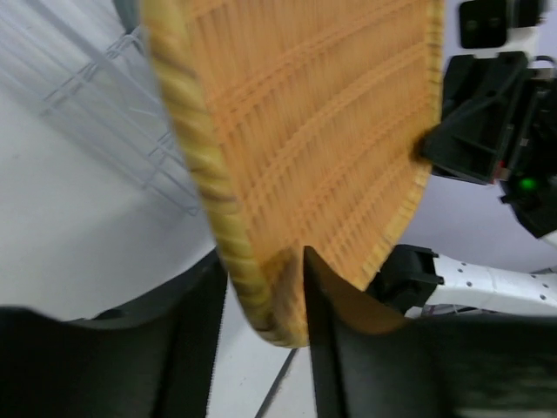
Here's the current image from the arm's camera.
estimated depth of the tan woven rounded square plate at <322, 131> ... 0.161 m
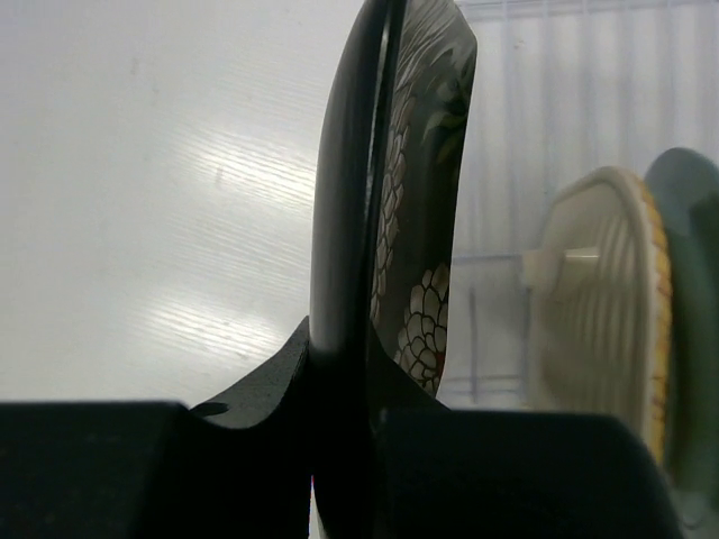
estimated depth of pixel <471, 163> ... 0.350 m
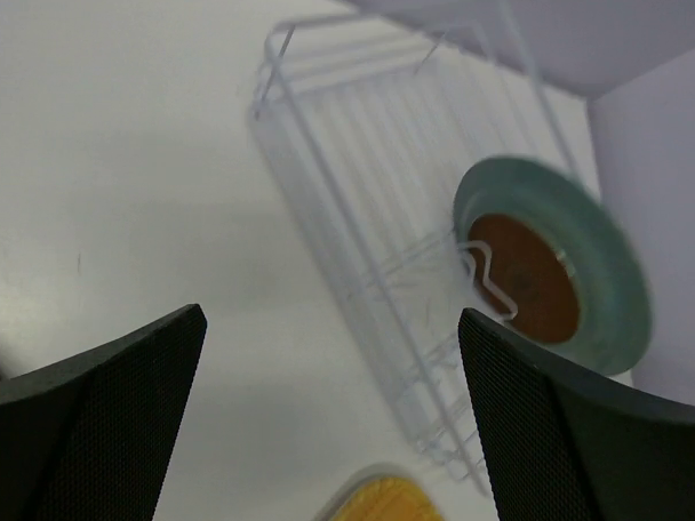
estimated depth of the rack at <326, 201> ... 0.438 m
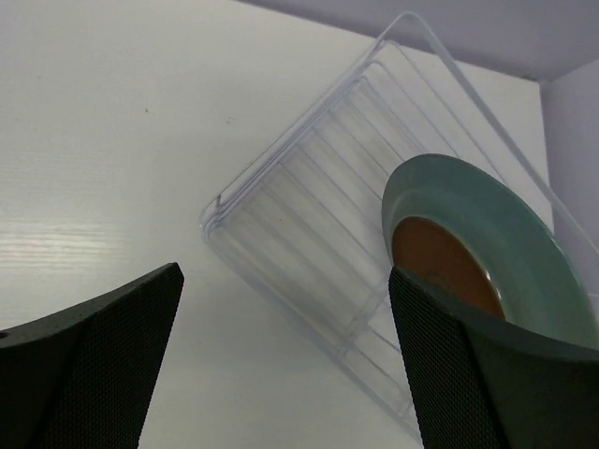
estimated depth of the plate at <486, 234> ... 0.254 m
